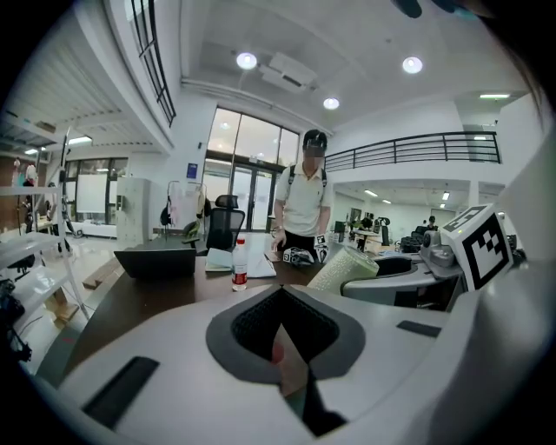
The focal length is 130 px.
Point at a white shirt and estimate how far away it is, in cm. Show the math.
Location: (307, 195)
Opposite edges: (293, 233), (308, 178)
Size in pixels = √((308 - 293)² + (233 - 178)²) = 57 px
True size ≈ 45.7 cm
Distance from the camera = focal length · true size / size in pixels = 130 · 45.7 / 57 = 104.2 cm
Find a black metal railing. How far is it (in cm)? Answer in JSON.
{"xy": [371, 155], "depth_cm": 353.5}
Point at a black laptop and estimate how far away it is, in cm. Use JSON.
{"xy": [176, 263], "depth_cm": 43.1}
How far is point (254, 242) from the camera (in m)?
3.737
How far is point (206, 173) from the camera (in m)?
3.541
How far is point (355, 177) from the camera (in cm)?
406.7
